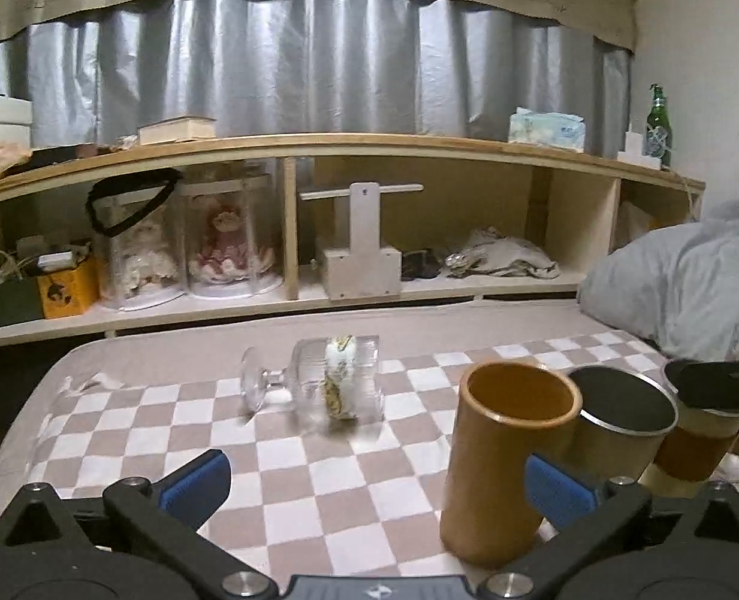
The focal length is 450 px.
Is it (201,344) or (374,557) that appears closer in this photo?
(374,557)

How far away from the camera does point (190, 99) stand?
0.872 m

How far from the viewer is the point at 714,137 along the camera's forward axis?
0.857 m

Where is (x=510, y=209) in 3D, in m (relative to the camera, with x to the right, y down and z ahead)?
(0.359, -0.237, 1.101)

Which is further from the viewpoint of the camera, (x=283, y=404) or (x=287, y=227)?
(x=287, y=227)

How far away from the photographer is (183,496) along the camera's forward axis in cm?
10.3

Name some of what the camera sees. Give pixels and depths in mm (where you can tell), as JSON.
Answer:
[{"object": "beige-and-white checkered cloth", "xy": [319, 476], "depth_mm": 327}, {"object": "tall orange-brown cylindrical cup", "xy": [505, 458], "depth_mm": 212}, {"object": "clear footed glass cup", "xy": [319, 386]}, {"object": "long wooden shelf", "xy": [319, 144], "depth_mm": 687}, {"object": "grey curtain", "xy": [259, 63], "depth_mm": 901}, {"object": "bed", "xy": [169, 357], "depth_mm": 604}]

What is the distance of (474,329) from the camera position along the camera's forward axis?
70.1 centimetres

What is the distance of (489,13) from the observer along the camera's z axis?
968 mm

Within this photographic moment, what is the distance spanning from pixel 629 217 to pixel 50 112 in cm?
145.9

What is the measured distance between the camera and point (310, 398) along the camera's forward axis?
37.2cm

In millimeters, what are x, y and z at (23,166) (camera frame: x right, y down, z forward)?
(-604, -254, 588)

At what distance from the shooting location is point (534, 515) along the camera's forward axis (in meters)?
0.228

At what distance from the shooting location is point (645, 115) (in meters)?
1.098

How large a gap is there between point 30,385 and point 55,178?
1.377 feet

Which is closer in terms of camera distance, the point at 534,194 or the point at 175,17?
the point at 175,17

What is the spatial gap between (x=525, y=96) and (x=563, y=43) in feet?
0.688

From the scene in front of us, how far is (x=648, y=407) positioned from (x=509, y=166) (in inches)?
36.04
